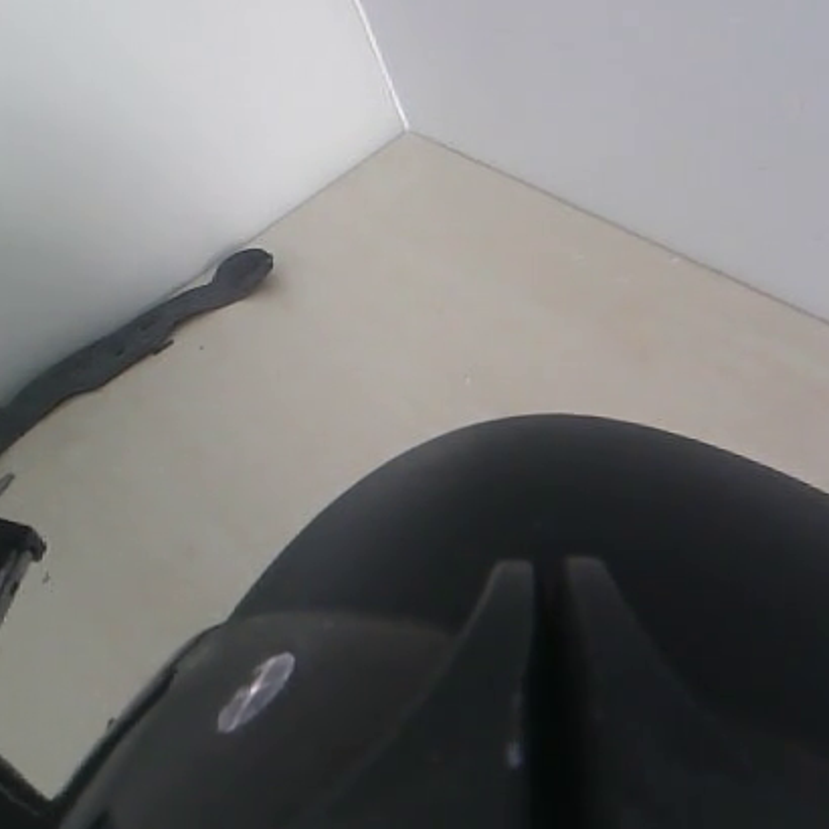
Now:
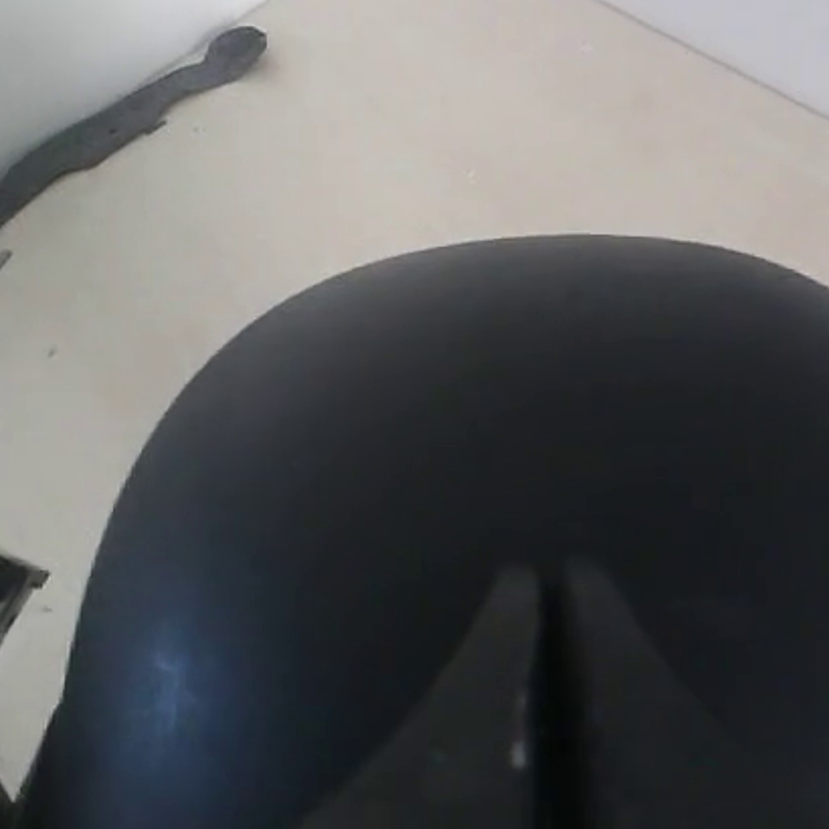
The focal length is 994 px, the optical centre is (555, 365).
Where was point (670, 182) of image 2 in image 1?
[660, 382]
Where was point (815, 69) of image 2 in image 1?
[793, 271]
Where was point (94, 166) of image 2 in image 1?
[99, 388]
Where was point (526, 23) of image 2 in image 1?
[517, 235]
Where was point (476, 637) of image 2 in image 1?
on the gripper
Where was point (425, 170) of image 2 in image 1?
[421, 379]
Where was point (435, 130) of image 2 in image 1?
[431, 339]
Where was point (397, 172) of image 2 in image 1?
[394, 382]
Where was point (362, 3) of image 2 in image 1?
[363, 222]
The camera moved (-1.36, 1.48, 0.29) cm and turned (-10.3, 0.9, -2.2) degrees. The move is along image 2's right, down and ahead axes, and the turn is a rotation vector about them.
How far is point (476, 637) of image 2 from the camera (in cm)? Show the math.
Same point in image 1: it moves with the camera, so can't triangulate
Depth: about 9.6 cm
